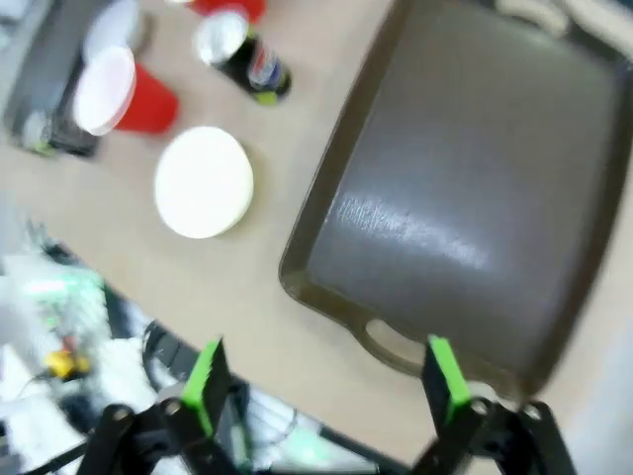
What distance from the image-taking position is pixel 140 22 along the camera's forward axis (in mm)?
402

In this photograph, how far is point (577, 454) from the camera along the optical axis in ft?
0.885

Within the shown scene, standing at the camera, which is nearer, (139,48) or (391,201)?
(391,201)

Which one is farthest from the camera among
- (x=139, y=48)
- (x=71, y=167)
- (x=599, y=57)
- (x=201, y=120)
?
(x=71, y=167)

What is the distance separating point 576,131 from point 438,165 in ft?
0.502

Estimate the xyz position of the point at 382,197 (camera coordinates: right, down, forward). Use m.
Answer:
(0.059, -0.047, 0.343)

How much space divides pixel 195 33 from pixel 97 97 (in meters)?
0.170

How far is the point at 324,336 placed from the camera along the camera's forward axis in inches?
14.39

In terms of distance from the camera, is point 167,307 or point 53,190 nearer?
point 167,307

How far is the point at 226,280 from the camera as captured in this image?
401mm

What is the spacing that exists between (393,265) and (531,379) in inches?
7.05

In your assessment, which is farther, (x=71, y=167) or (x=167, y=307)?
(x=71, y=167)

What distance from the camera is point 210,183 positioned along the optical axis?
1.176 feet

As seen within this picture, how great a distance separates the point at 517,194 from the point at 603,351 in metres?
0.186

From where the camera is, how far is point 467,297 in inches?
12.51

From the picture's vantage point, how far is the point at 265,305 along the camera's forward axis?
38.7 centimetres

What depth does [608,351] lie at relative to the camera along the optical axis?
0.266m

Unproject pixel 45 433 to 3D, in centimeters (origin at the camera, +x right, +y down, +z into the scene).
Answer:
(-69.6, 47.5, 61.6)

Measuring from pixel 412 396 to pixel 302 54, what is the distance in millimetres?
388

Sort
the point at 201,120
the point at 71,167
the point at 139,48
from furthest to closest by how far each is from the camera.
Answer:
the point at 71,167, the point at 139,48, the point at 201,120

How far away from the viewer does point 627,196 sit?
0.860 ft

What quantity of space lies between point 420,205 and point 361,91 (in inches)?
5.00

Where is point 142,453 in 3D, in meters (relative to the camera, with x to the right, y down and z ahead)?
(-0.058, 0.067, 0.092)
